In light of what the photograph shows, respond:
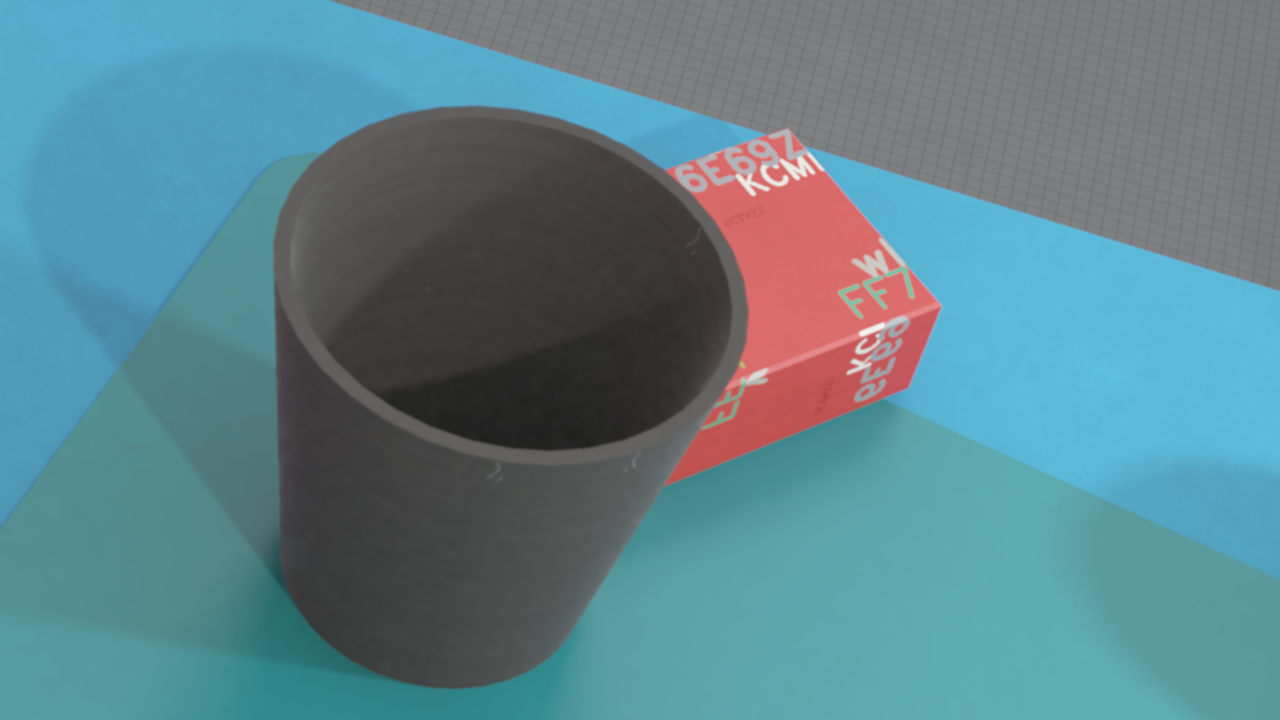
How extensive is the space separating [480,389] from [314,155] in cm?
8.3

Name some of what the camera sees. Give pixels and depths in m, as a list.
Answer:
- cup (492, 342): 0.676 m

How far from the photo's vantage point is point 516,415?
685 millimetres

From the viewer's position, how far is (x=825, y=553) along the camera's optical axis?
27.55 inches

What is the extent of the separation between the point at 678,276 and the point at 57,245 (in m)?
0.138

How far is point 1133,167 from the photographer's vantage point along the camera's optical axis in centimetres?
195.1

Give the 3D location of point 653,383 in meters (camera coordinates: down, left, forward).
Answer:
(0.004, -0.002, 0.655)

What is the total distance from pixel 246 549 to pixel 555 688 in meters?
0.063

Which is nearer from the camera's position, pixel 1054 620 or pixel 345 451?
pixel 345 451

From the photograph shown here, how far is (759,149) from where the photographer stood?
73.2cm

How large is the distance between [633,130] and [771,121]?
115.1cm

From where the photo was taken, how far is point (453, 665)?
25.64 inches

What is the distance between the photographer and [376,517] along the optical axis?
617mm

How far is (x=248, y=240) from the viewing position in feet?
2.368

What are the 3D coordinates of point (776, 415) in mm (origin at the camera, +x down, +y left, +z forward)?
(11, -27, 707)

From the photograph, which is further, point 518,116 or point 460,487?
point 518,116

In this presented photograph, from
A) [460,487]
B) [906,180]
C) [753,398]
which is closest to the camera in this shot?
[460,487]

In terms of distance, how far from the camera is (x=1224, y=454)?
2.433 ft
